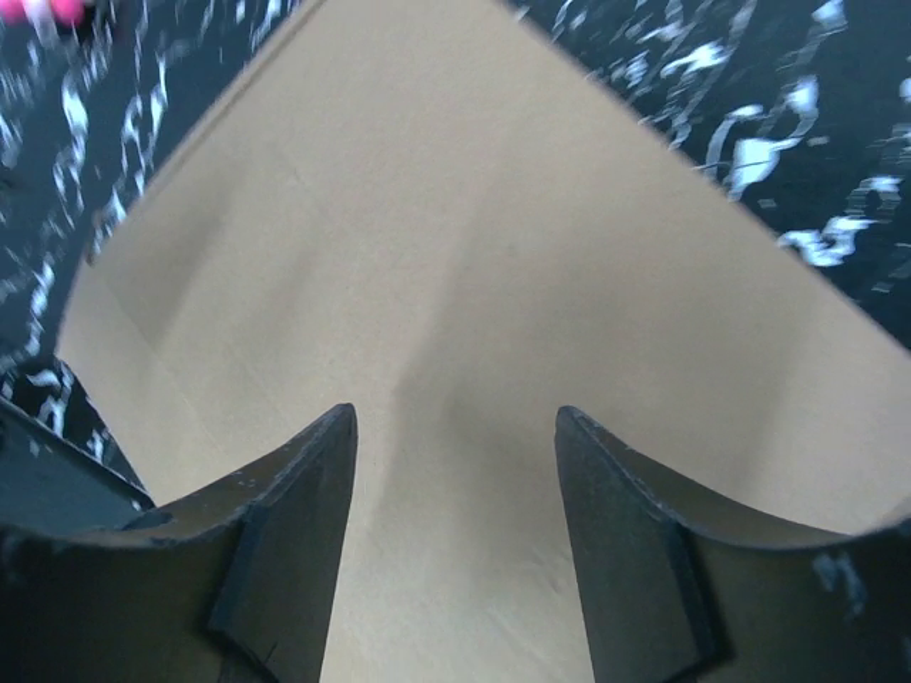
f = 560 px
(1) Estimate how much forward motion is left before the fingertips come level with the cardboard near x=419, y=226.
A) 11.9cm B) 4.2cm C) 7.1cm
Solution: C
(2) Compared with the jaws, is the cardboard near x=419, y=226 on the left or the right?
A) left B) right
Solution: A
